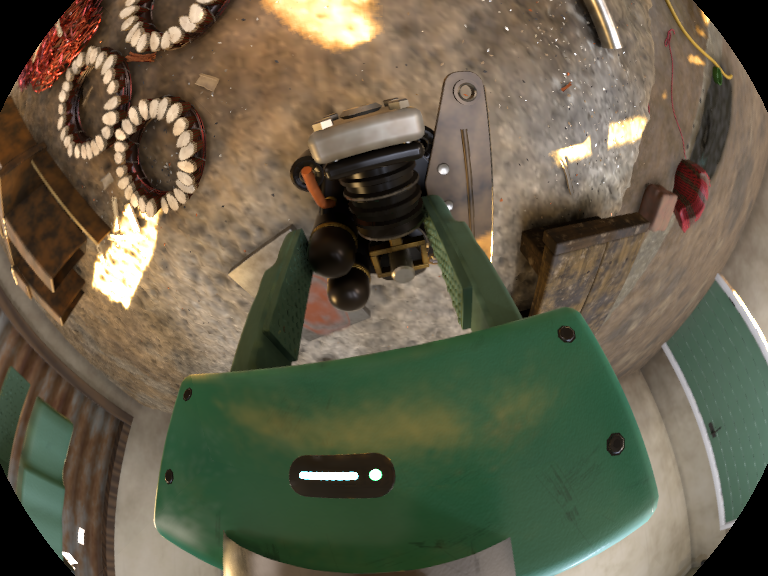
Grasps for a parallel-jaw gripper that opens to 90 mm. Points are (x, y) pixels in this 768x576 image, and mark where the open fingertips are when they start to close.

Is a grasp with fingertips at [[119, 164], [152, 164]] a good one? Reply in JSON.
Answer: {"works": true}

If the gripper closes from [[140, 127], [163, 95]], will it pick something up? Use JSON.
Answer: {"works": false, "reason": "too_narrow"}

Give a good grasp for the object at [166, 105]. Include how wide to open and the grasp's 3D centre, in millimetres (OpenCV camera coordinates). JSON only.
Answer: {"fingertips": [[146, 92], [156, 131]], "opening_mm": 46, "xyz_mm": [-223, -169, 126]}

